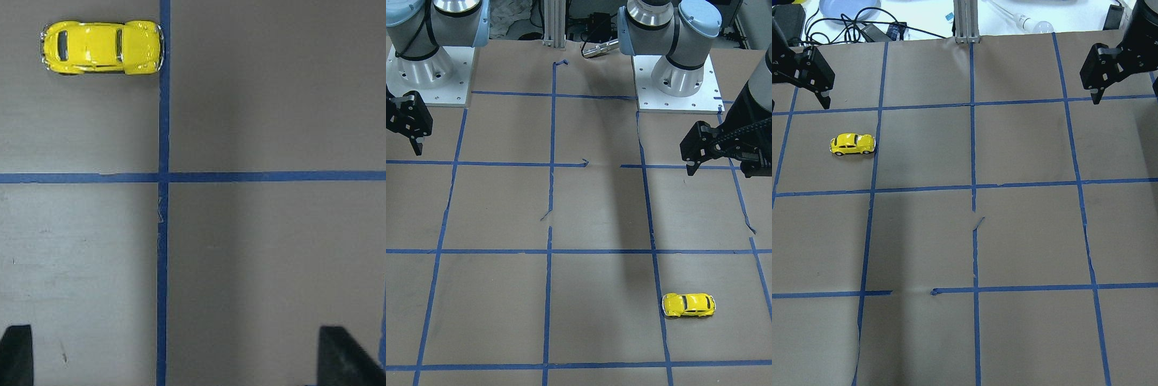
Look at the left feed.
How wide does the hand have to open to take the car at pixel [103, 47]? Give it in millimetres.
The car at pixel [103, 47]: about 44mm.

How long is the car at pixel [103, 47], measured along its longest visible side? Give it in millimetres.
close to 115mm

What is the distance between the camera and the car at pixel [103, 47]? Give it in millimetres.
Around 414mm.

